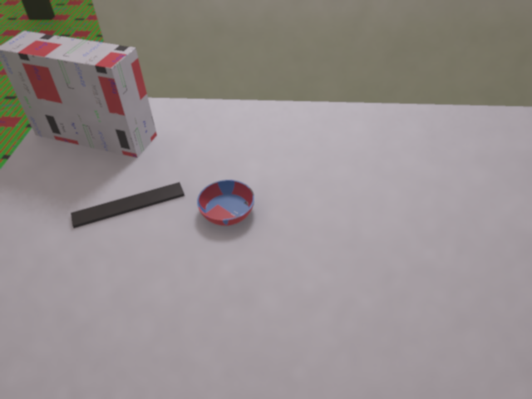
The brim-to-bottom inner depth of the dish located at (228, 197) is 1.8cm.
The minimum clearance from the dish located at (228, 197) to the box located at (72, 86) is 14.0cm.
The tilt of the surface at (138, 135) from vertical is 0°.
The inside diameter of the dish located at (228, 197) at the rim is 6.9cm.
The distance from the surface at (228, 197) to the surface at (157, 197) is 9.3cm.
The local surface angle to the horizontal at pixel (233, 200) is 0°.
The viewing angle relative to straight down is 45°.
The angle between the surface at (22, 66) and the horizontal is 90°.
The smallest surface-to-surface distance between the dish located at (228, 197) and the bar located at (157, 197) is 3.0cm.
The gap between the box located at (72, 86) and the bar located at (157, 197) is 8.1cm.
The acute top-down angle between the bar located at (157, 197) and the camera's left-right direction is 22°.
